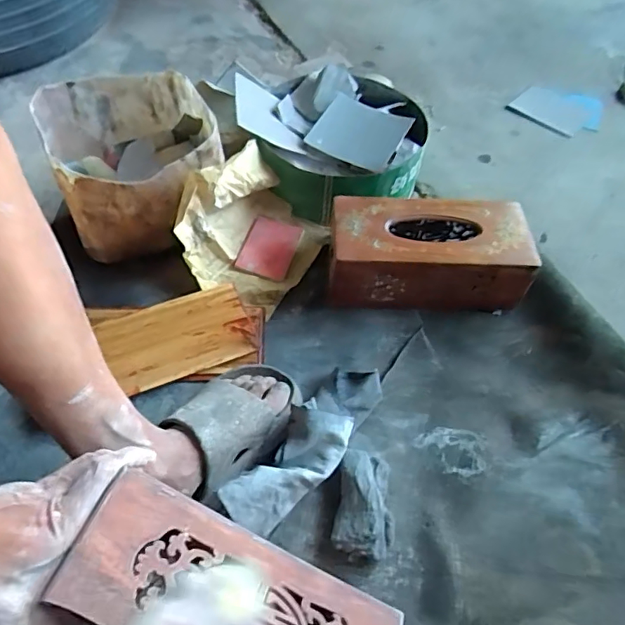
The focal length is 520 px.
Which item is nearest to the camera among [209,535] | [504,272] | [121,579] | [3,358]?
[121,579]

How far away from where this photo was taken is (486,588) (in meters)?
0.519

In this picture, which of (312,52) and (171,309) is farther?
(312,52)

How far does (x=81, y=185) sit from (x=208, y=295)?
0.204 m

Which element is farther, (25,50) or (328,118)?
(25,50)

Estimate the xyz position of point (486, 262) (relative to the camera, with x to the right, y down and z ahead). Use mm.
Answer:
(216, -62, 648)

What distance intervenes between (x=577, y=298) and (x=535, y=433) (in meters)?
0.205

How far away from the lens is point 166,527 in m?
0.365

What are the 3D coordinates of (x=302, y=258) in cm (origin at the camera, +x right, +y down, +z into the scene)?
(-1.5, -7.9, 75.3)

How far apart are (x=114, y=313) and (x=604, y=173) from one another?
2.624 ft

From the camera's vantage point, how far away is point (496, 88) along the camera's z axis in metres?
1.015

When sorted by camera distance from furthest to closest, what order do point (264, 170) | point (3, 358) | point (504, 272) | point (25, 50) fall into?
point (25, 50), point (264, 170), point (504, 272), point (3, 358)

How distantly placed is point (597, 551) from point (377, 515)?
231 millimetres

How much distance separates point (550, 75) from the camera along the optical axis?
103.6 centimetres

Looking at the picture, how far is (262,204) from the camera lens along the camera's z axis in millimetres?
802

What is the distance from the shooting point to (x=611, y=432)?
61.5cm

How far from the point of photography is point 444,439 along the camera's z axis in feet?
2.011

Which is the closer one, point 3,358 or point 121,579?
point 121,579

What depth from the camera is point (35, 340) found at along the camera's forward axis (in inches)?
16.40

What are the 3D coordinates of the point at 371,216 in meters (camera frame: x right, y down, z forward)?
(0.079, -0.127, 0.690)

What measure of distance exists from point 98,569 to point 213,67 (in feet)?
3.234

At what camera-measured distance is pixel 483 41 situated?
111.4cm

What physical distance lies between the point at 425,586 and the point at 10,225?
1.633ft
